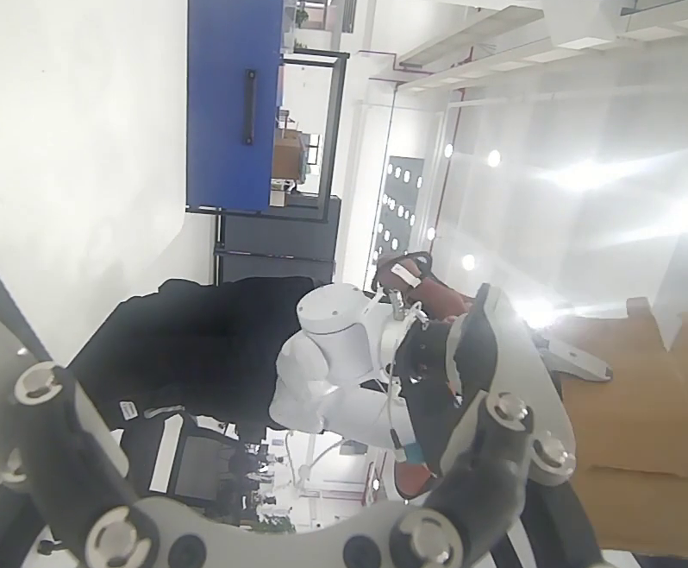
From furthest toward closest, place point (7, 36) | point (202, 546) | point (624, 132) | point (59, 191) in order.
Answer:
point (624, 132)
point (59, 191)
point (7, 36)
point (202, 546)

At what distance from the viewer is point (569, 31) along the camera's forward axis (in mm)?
5373

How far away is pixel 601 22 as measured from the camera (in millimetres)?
5188

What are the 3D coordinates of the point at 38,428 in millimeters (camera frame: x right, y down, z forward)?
(-55, 27, 67)

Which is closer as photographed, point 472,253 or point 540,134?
point 540,134

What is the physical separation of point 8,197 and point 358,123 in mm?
7586

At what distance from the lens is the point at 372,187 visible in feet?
24.413

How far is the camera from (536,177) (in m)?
6.223

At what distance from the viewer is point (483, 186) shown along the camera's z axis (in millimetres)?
6930

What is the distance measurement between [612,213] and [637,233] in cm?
37.8

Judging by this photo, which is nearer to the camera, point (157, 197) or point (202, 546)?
point (202, 546)

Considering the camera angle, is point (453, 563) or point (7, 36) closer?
point (453, 563)

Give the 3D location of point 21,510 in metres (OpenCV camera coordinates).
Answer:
(-0.062, 0.044, 0.070)

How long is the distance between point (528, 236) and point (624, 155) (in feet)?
4.879

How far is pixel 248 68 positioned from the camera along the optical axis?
2.390 ft

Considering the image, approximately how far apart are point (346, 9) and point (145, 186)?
735.2 cm

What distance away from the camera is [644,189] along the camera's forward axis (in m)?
5.064

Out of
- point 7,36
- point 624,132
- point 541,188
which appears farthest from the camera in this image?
point 541,188

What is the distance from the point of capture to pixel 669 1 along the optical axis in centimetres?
492.0

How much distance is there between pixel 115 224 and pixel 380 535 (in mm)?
429

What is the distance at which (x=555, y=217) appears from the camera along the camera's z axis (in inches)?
232.52

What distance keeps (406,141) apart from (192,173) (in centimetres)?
714.8

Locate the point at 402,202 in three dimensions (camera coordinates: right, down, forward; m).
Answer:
(1.021, -1.448, 7.519)
